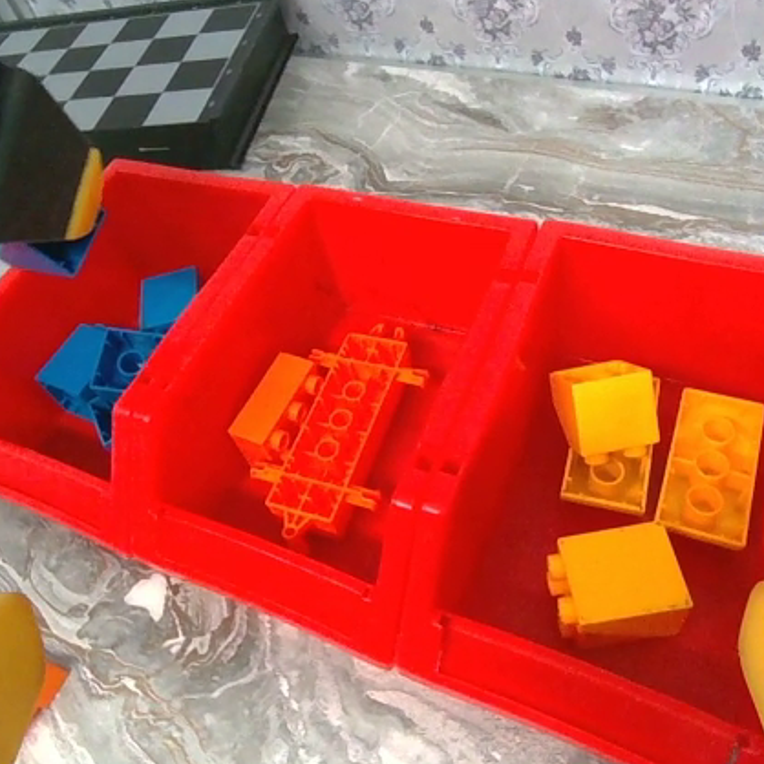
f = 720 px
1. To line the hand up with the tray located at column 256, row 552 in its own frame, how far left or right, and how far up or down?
You'd move 4.8 centimeters to the left and 10.8 centimeters down.
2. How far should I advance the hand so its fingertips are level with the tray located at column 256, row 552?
The tray located at column 256, row 552 is 13.9 centimeters ahead.
